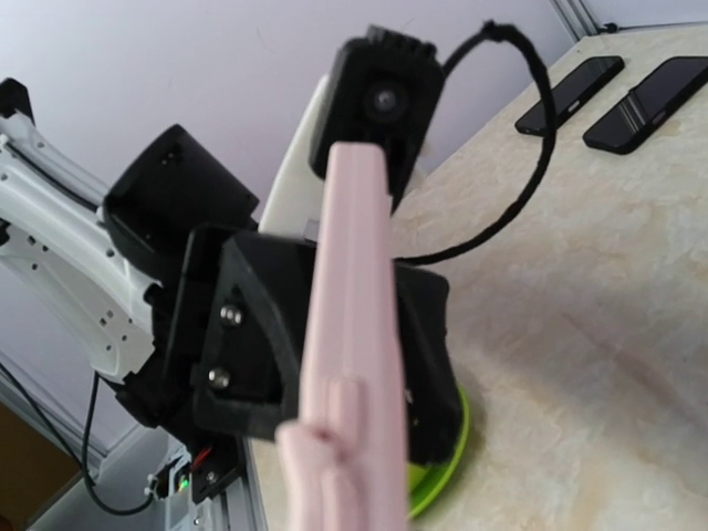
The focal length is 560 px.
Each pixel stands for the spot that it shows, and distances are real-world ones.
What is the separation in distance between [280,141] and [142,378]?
37.9cm

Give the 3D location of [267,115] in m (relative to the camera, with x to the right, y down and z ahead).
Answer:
(-0.111, -0.206, 0.754)

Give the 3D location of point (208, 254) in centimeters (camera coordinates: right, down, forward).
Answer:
(-4.9, -0.4, 19.6)

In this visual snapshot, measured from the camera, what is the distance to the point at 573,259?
0.446 meters

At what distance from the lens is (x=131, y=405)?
0.560m

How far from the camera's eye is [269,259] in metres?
0.171

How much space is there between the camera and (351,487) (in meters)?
0.069

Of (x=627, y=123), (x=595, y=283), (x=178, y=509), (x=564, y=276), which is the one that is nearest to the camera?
(x=595, y=283)

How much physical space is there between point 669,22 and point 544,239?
41.0 centimetres

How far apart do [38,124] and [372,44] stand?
670mm

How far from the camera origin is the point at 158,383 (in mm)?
560

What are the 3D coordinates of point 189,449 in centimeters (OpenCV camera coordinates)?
(-18.0, 20.8, 61.0)

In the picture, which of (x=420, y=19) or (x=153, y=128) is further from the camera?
(x=420, y=19)

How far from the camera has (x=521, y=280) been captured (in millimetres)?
474

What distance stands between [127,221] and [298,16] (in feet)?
1.881

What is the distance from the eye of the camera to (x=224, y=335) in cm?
17.9

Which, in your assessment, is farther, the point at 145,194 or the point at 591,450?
the point at 591,450

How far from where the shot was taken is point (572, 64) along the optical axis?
2.428ft

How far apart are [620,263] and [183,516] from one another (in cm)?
48.0

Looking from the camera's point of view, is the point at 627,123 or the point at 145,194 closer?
the point at 145,194

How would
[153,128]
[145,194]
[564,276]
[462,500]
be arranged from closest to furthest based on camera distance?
1. [145,194]
2. [462,500]
3. [564,276]
4. [153,128]

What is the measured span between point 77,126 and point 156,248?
546 mm

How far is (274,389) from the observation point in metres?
0.177
